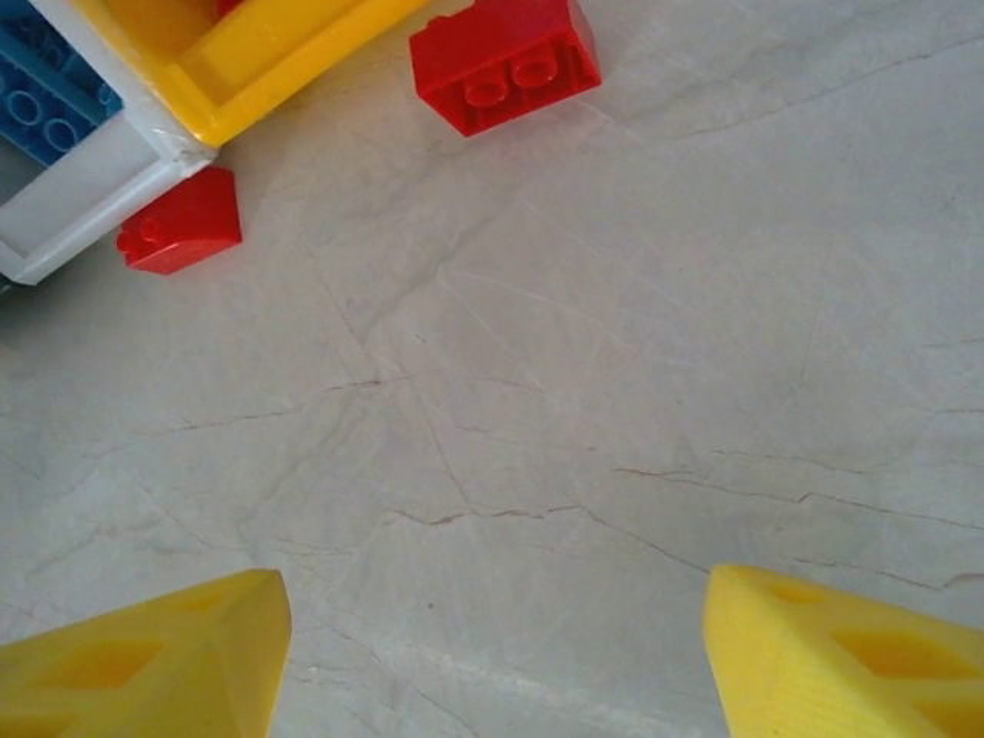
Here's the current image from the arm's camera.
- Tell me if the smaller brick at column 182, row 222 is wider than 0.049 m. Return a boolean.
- False
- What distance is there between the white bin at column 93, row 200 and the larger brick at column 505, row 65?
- 0.169 m
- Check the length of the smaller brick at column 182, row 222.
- 0.052 m
